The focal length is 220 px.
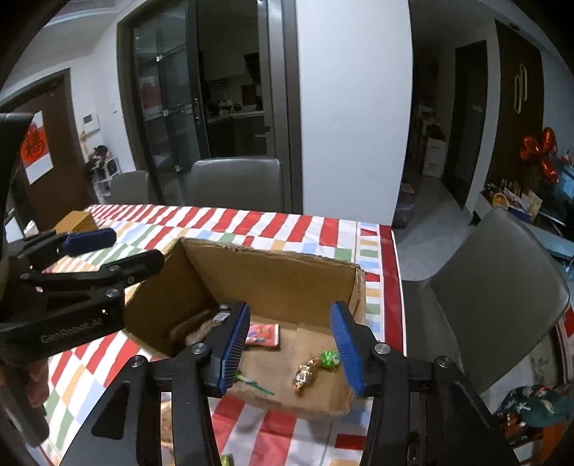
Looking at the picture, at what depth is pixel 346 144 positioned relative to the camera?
1.099 metres

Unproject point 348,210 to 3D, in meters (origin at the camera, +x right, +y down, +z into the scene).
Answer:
(0.371, -0.229, 1.365)

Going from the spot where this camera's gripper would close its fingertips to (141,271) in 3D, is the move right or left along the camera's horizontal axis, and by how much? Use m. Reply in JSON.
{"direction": "left", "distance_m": 0.094}

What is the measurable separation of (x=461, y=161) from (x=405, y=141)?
1.930 metres

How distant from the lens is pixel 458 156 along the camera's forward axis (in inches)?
82.37

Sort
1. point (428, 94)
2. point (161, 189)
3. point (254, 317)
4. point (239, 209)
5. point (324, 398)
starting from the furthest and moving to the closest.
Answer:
point (428, 94), point (161, 189), point (239, 209), point (254, 317), point (324, 398)

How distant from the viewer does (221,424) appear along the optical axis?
0.208m

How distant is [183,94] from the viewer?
3.891 feet

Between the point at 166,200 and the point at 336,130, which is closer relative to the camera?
the point at 336,130

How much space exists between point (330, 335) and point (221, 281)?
6.87 inches

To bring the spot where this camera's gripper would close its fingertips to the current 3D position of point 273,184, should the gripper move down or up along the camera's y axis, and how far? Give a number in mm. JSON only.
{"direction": "up", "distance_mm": 232}

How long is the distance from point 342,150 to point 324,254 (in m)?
0.894

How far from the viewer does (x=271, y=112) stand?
1.312 metres

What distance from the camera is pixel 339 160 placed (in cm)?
116.7

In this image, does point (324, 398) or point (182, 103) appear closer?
point (324, 398)

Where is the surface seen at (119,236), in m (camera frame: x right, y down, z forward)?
(-0.554, -0.034, 0.561)

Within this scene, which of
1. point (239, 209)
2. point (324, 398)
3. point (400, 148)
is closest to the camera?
point (324, 398)

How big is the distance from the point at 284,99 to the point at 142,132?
52.91 inches

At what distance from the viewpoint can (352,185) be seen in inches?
49.02

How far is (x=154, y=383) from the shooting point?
6.1 cm

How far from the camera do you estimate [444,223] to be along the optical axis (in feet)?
5.866

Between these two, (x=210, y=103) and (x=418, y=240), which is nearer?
(x=418, y=240)

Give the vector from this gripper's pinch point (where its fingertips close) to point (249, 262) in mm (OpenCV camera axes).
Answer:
(-48, -18, 125)

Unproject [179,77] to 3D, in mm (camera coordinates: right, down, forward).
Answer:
(-796, -1225, 1094)

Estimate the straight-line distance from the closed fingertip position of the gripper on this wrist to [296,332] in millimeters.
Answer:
200

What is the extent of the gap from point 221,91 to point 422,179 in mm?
3510

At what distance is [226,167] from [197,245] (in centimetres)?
52.1
